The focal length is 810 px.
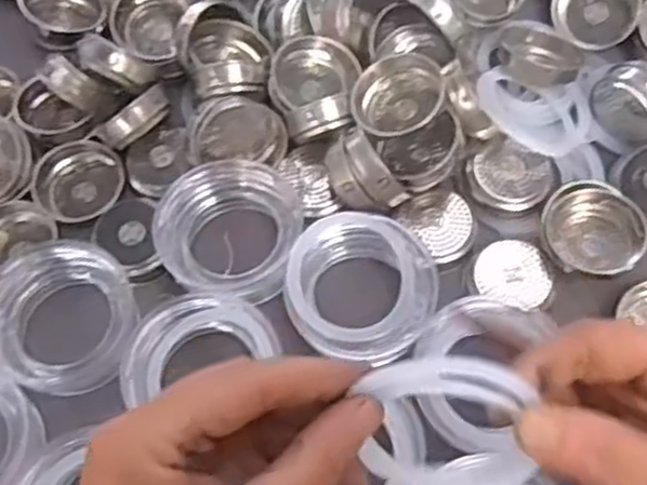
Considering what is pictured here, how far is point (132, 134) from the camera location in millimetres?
412

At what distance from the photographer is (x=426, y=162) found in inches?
15.47

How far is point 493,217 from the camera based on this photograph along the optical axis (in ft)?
1.316

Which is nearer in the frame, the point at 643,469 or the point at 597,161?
the point at 643,469

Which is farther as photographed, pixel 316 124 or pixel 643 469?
pixel 316 124

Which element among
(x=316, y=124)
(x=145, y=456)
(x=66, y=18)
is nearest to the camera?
(x=145, y=456)

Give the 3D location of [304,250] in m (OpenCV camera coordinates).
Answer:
(-0.009, 0.003, 0.366)

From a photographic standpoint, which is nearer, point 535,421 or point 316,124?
point 535,421

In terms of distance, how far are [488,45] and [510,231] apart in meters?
0.101

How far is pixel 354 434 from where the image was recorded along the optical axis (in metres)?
0.238

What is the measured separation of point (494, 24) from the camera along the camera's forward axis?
426mm

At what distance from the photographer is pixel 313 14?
1.344 feet

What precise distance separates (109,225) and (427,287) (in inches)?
6.28

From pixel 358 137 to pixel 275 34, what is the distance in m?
0.086

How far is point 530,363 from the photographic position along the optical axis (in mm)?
248

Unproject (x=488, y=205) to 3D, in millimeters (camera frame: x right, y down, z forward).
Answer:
(82, -18, 400)

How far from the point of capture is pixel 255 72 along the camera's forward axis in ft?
1.331

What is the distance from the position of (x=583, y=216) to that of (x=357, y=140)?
0.362 feet

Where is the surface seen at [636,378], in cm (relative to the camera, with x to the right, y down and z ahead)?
(9.7, 4.2, 24.7)

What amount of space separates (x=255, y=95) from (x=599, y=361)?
0.233 metres

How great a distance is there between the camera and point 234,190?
0.403 metres

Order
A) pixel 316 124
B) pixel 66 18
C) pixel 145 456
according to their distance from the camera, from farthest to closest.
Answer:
pixel 66 18
pixel 316 124
pixel 145 456
